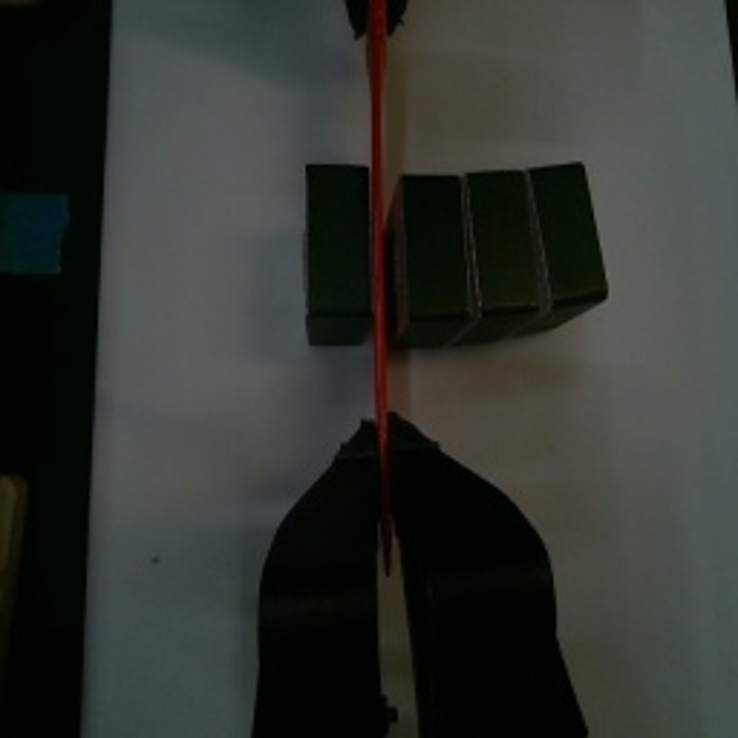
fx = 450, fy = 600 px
The depth of the spot at <595, 79> is 177 mm.
In terms of distance to the camera, between the spot at <664, 670> and the spot at <488, 211> the larger belongs to the spot at <664, 670>.
As for the spot at <379, 465> and the spot at <505, 159>, the farther away is the spot at <505, 159>.
Taking depth into account, the spot at <223, 523> and the spot at <664, 670> are 161 mm apart.
Between the spot at <569, 283> and the spot at <223, 523>, the one that comes first in depth is the spot at <569, 283>.
